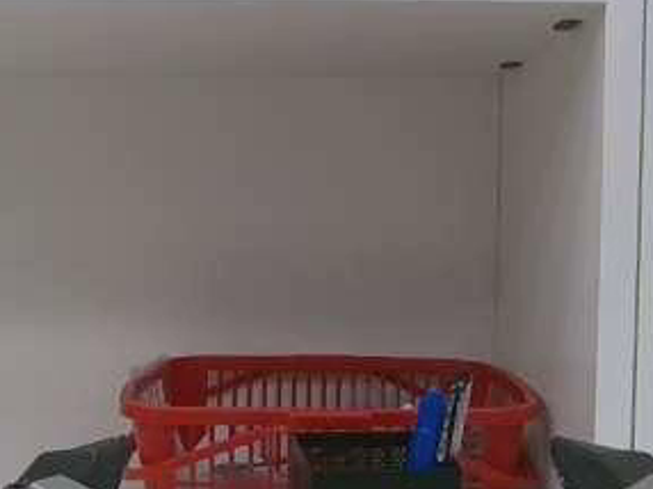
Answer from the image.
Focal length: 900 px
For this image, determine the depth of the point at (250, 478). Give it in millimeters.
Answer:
Approx. 500 mm
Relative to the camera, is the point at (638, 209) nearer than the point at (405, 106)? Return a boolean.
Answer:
True
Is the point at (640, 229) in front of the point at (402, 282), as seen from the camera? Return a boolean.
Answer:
True
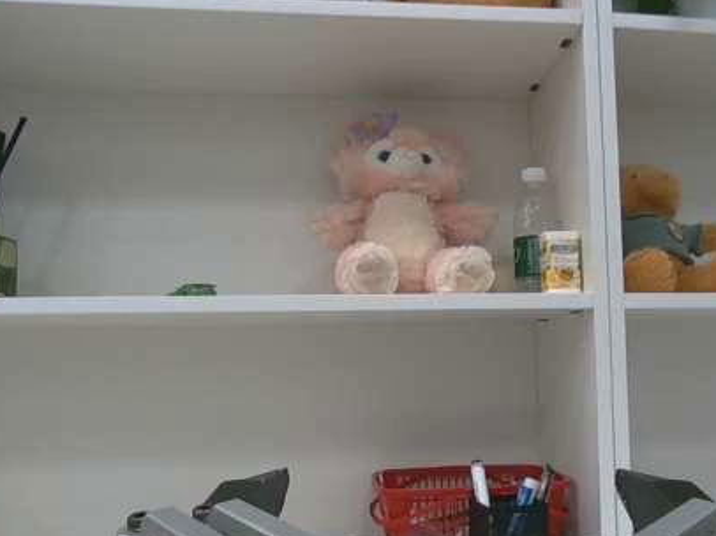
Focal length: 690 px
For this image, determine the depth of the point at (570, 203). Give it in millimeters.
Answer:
Approx. 875 mm
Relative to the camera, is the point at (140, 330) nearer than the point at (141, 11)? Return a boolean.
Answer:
False
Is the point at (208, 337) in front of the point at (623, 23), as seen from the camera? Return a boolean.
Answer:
False
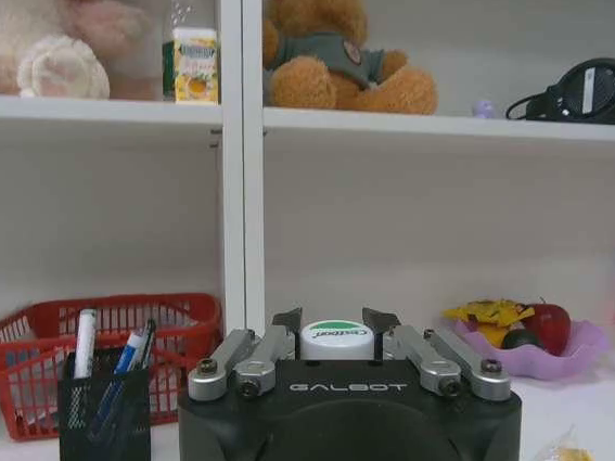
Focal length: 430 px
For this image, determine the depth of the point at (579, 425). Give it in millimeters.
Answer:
Approx. 485 mm
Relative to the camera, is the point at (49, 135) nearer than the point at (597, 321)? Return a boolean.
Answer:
True
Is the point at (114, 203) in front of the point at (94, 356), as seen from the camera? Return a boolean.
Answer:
False
